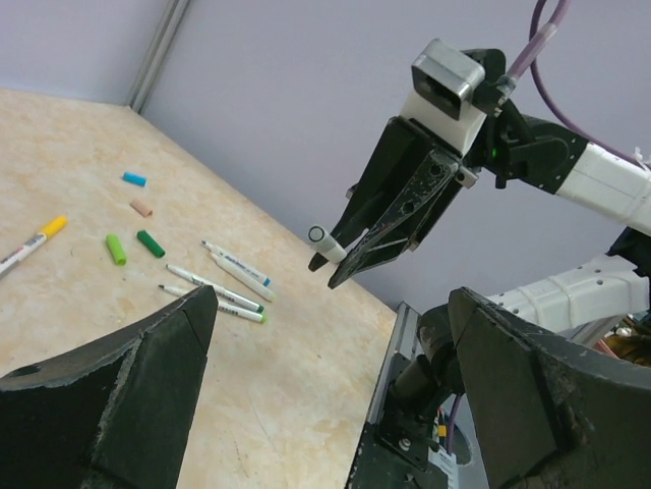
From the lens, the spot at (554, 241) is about 73cm away.
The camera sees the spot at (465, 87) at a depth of 24cm.
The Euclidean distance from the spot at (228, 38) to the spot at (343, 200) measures 40cm.
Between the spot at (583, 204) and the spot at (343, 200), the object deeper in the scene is the spot at (343, 200).
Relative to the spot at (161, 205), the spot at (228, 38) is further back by 21cm.
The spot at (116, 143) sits 67cm from the camera.
